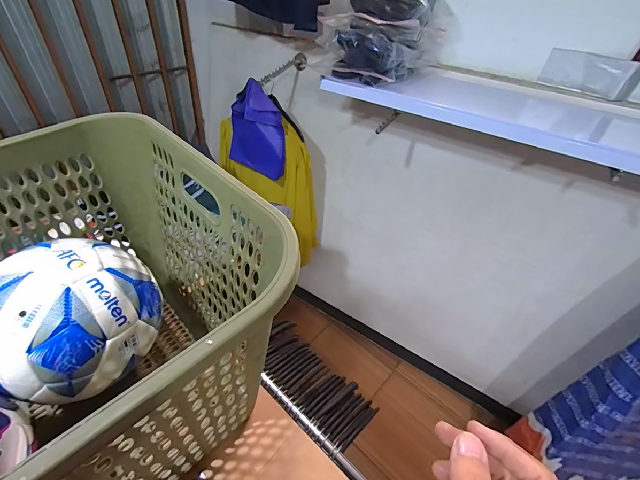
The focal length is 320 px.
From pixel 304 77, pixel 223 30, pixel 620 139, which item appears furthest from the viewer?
pixel 223 30

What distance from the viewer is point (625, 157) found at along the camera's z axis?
3.194ft

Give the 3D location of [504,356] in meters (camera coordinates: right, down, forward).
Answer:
(0.755, 0.478, 1.302)

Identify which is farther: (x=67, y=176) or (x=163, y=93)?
(x=163, y=93)

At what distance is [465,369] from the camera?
4.523 ft

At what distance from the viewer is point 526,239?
1139 millimetres

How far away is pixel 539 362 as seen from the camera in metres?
1.25

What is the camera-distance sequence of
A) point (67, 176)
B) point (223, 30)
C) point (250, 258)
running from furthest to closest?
1. point (223, 30)
2. point (67, 176)
3. point (250, 258)

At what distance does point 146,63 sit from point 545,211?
191.8 cm

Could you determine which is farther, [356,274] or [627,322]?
[356,274]

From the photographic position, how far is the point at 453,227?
1273 millimetres

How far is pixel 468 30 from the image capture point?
1032 millimetres

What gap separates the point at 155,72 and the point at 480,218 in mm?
1753

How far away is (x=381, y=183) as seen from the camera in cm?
135.9

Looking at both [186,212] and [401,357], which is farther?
[401,357]

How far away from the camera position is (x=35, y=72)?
4.615 feet

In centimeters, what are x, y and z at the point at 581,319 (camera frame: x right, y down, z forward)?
(92.3, 28.3, 112.6)

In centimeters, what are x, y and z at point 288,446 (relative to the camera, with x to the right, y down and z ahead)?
(-4.2, 27.8, 42.1)

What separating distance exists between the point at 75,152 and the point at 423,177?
1129mm

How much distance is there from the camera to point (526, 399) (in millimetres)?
1340

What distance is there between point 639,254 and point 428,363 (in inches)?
34.40

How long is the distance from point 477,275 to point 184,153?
3.994 ft

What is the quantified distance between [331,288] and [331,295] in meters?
0.04
